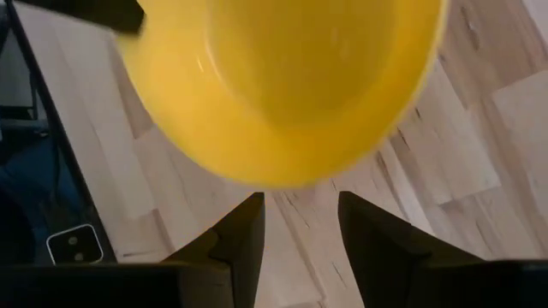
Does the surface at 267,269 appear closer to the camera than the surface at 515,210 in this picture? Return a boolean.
False
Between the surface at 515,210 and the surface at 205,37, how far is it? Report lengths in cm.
About 19.4 cm
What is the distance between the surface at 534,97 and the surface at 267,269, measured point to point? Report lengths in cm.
About 21.0 cm
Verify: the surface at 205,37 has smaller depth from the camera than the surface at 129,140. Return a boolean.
True
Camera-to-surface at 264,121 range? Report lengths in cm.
About 14.0 cm
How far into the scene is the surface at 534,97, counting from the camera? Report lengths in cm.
About 14.5 cm
